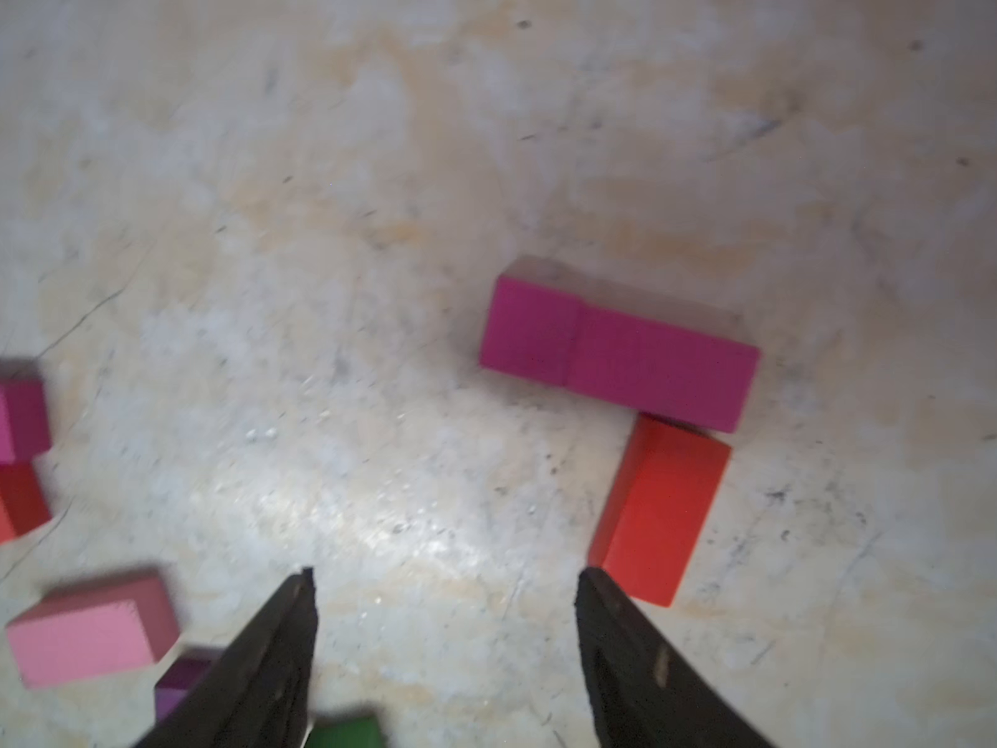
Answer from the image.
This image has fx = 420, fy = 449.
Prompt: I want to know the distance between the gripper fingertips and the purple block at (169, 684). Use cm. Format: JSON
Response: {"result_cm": 15.8}

